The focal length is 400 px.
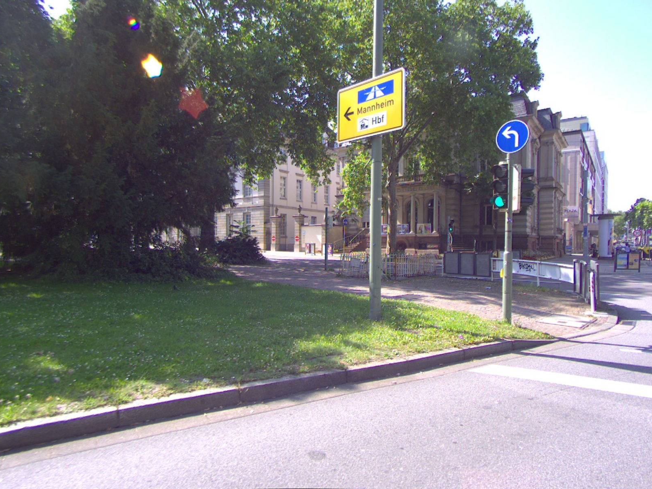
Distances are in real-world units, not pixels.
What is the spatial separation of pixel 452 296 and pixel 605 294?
5.65 metres

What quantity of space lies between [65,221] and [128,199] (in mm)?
3072

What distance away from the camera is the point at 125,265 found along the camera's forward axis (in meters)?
11.8

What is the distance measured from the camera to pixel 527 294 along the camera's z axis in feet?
37.7

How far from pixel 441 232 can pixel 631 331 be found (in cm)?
2980

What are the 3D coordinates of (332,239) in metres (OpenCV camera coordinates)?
(0.65, -0.48, 45.28)

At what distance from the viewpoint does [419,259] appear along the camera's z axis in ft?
55.0

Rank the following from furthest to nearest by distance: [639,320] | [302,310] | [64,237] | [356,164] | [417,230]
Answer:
1. [417,230]
2. [356,164]
3. [64,237]
4. [639,320]
5. [302,310]

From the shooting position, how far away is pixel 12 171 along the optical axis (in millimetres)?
7728

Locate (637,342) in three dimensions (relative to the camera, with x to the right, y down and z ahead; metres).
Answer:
(5.20, 1.58, 6.99)

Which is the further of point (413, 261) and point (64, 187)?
point (413, 261)

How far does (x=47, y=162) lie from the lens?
9.22 m

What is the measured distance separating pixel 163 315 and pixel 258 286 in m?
4.42

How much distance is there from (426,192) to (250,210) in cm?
2209

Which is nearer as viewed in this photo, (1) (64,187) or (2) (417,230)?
(1) (64,187)

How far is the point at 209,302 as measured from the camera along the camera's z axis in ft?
27.0

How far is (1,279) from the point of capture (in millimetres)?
9854

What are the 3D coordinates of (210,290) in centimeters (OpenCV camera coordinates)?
(-290, 110, 992)

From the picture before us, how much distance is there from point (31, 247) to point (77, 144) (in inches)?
188

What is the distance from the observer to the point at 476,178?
3541cm

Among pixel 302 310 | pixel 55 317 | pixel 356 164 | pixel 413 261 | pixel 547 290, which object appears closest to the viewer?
pixel 55 317

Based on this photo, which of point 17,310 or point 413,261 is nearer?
point 17,310

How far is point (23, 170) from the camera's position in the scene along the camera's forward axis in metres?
7.91
